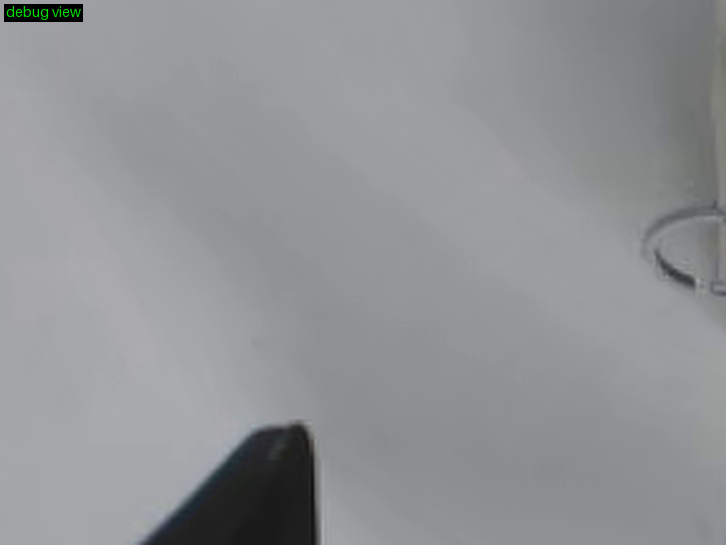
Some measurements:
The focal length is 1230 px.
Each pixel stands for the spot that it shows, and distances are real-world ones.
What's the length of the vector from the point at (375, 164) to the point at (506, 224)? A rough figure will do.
0.04 m.
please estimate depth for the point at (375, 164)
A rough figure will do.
0.30 m.
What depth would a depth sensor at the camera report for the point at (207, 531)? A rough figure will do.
0.10 m.
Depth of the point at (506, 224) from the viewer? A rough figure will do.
0.28 m.
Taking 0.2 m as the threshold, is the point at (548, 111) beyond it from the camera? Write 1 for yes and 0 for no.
1
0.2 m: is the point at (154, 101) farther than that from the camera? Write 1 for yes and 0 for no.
1
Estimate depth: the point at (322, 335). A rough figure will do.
0.28 m.
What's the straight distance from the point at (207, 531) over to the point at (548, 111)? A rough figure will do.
0.21 m.
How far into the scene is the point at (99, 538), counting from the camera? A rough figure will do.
0.28 m.
